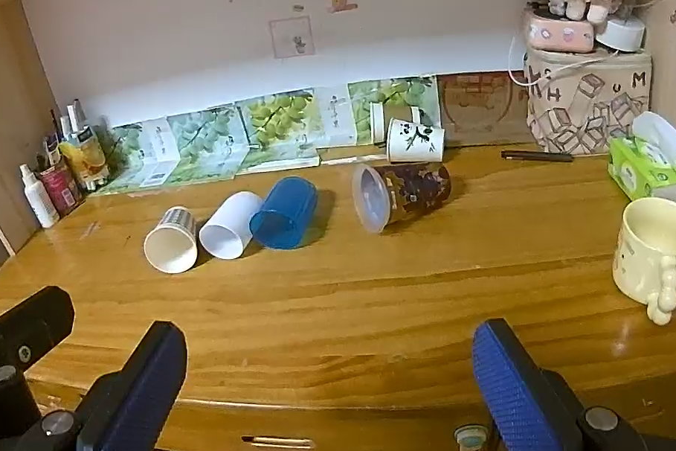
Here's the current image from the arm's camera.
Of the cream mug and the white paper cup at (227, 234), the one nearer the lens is the cream mug.
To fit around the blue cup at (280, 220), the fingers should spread 0.07 meters.
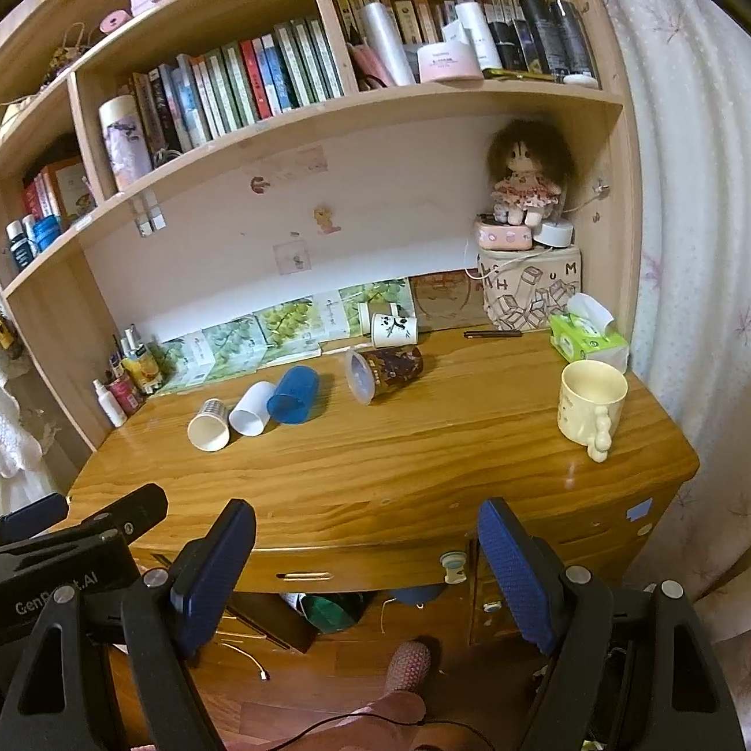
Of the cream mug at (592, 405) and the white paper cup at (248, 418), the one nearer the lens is the cream mug.
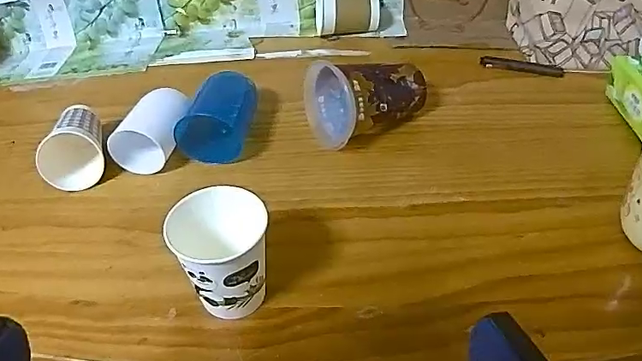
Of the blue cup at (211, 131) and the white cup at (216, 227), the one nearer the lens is the white cup.
